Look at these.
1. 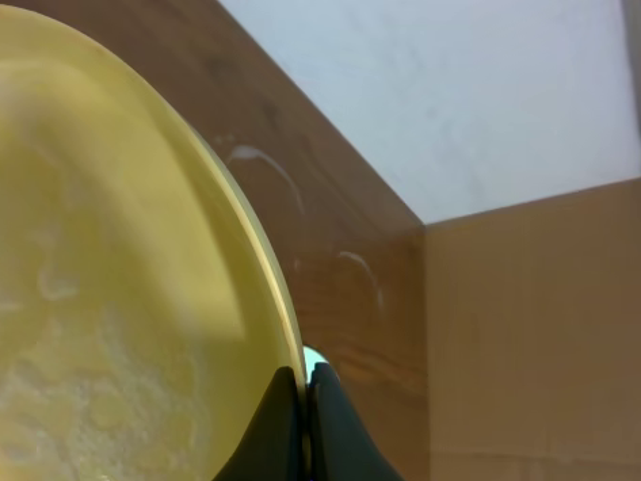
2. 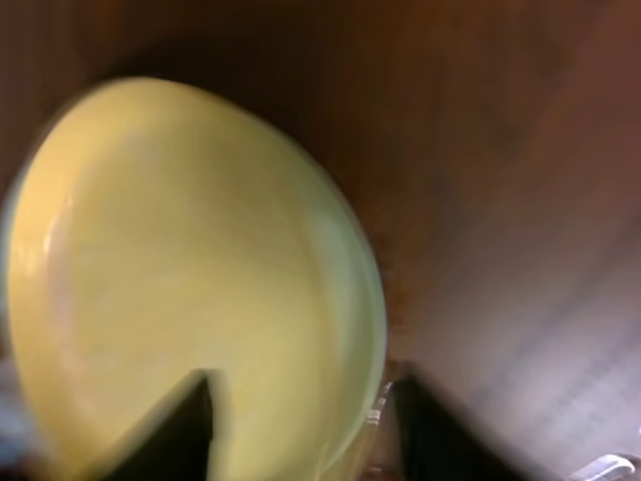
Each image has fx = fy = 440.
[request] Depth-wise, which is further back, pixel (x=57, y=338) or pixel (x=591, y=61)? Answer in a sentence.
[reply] Checking pixel (x=57, y=338) against pixel (x=591, y=61), the farther from the camera turns out to be pixel (x=57, y=338).
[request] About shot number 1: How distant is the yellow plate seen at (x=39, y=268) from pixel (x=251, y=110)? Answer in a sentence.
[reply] Going straight from pixel (x=251, y=110) to the yellow plate seen at (x=39, y=268) covers 415 millimetres.
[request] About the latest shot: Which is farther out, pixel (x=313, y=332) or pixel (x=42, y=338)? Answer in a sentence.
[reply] Of the pair pixel (x=313, y=332) and pixel (x=42, y=338), the one farther out is pixel (x=42, y=338).
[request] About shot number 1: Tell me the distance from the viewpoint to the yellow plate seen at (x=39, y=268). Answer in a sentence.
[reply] In camera coordinates, the yellow plate seen at (x=39, y=268) has a depth of 122 millimetres.
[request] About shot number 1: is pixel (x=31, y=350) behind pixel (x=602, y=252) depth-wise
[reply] No.
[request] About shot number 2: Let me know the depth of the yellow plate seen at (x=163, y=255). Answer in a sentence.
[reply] Looking through the camera, the yellow plate seen at (x=163, y=255) is about 196 millimetres away.
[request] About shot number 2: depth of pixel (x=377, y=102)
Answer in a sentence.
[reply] In camera coordinates, pixel (x=377, y=102) has a depth of 175 millimetres.
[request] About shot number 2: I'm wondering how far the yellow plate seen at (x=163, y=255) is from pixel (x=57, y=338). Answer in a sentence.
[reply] The estimated distance from the yellow plate seen at (x=163, y=255) to pixel (x=57, y=338) is 78 millimetres.
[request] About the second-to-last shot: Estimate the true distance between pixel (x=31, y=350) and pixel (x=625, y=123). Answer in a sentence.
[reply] The actual distance between pixel (x=31, y=350) and pixel (x=625, y=123) is close to 751 millimetres.
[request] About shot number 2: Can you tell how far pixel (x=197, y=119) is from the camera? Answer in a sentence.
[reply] The distance from the camera to pixel (x=197, y=119) comes out to 178 millimetres.
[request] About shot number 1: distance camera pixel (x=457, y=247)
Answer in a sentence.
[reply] Looking through the camera, pixel (x=457, y=247) is about 847 millimetres away.
